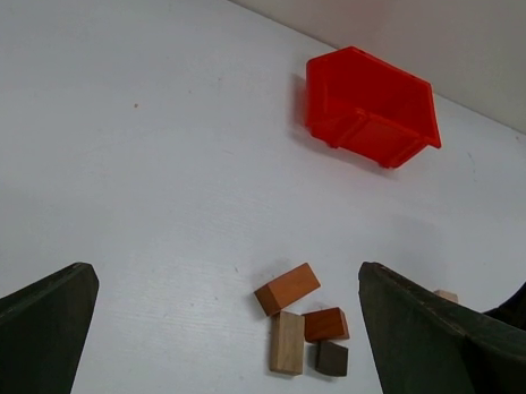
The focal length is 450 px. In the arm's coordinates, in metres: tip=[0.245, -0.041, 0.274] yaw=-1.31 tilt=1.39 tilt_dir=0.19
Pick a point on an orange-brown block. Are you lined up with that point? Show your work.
Orange-brown block: at (290, 287)
Going straight down, the gripper lands at: (104, 382)
Offset right in the picture ≈ 0.168 m
Offset up in the picture ≈ 0.100 m
Picture right, in the arm's axes = (cos(yaw), sin(yaw)) = (cos(-1.31), sin(-1.31)) = (0.258, -0.966)
Picture up, in the arm's axes = (-sin(yaw), cos(yaw)) = (0.966, 0.258)
Move = offset right × picture right + offset up × picture up = 0.168 × (0.258, -0.966) + 0.100 × (0.966, 0.258) = (0.140, -0.136) m
Goal = tip + move = (0.245, -0.041) + (0.140, -0.136) = (0.385, -0.177) m
Distance to move = √(0.140² + (-0.136)²) = 0.195 m
Lined up (within 0.02 m)? 0.195 ≥ 0.02, so no
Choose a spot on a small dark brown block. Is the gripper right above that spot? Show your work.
Small dark brown block: at (331, 363)
Going straight down, the gripper lands at: (104, 382)
Offset right in the picture ≈ 0.219 m
Offset up in the picture ≈ 0.029 m
Picture right, in the arm's axes = (cos(yaw), sin(yaw)) = (cos(-1.31), sin(-1.31)) = (0.258, -0.966)
Picture up, in the arm's axes = (-sin(yaw), cos(yaw)) = (0.966, 0.258)
Move = offset right × picture right + offset up × picture up = 0.219 × (0.258, -0.966) + 0.029 × (0.966, 0.258) = (0.085, -0.204) m
Goal = tip + move = (0.245, -0.041) + (0.085, -0.204) = (0.330, -0.245) m
Distance to move = √(0.085² + (-0.204)²) = 0.221 m
Lined up (within 0.02 m)? 0.221 ≥ 0.02, so no
